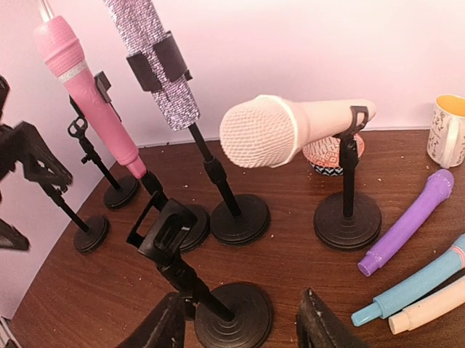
- L/R offset to the yellow-lined mug from the tips?
- To line the gripper up with the yellow-lined mug, it needs to move 34.5 cm right.
- L/R offset to the microphone near (265, 130) from the tips?
- To line the gripper up with the microphone near (265, 130), it needs to move 1.6 cm right.
- Determine the axial distance between the fingertips and the microphone near (265, 130).
- The approach-axis offset between the TCP and the microphone near (265, 130) is 7.9 cm.
- how far in front of the tool tip is the yellow-lined mug, along the approach
- The forward distance from the fingertips along the approach axis to the yellow-lined mug is 23.6 cm.
- Up or down, and how much, to bring the fingers in line with the yellow-lined mug in the wrist camera picture?
- The up/down offset of the yellow-lined mug from the tool axis, in the tool frame, is 1.3 cm up.
- How far is the microphone near (265, 130) displaced vertically from the end effector's aim, in the end effector frame?
- In the gripper frame, the vertical correction needed to align with the microphone near (265, 130) is 5.2 cm up.
